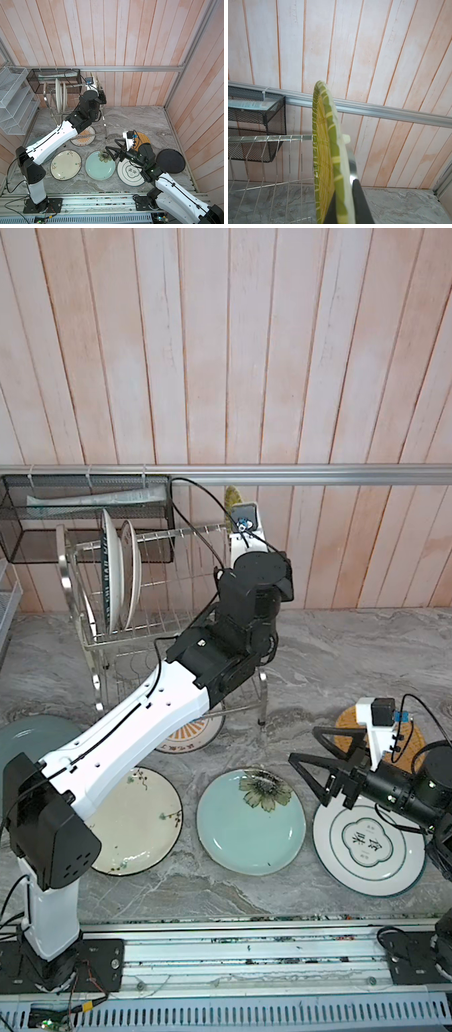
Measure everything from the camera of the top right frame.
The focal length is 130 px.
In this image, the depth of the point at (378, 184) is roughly 58.9 cm.
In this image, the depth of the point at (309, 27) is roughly 34.1 cm.
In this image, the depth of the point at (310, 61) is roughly 37.4 cm.
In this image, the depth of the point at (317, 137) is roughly 19.5 cm.
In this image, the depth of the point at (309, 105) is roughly 38.8 cm.
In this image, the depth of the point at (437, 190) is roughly 59.8 cm.
